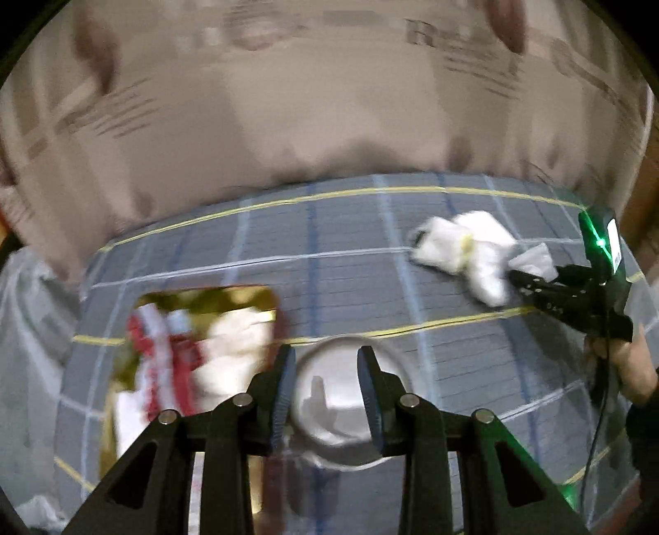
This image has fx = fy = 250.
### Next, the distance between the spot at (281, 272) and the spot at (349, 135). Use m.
0.217 m.

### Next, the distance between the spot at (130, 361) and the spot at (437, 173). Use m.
0.509 m.

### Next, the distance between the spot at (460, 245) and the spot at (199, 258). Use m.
0.334 m.

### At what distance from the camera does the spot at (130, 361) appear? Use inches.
8.2 in.

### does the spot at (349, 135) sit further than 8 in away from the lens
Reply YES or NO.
YES.

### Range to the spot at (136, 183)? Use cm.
33.1 cm.

